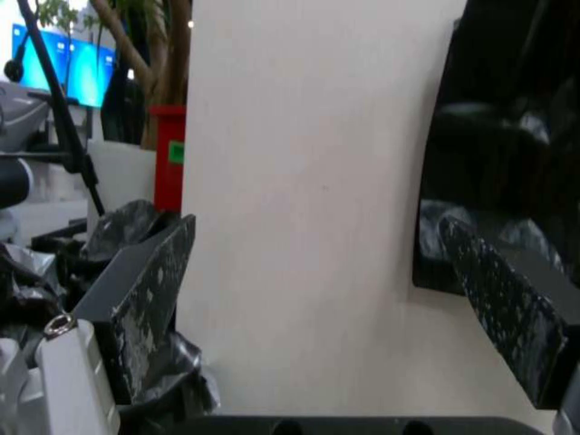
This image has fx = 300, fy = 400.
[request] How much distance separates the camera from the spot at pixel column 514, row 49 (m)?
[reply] 0.403 m
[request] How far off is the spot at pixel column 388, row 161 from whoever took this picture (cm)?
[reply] 48.2 cm
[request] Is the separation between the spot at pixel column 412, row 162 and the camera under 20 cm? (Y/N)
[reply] N
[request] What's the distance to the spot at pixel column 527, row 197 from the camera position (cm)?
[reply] 41.8 cm
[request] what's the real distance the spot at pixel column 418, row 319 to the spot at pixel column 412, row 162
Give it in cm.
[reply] 19.6 cm
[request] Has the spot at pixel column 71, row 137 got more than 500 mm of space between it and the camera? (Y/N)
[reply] Y
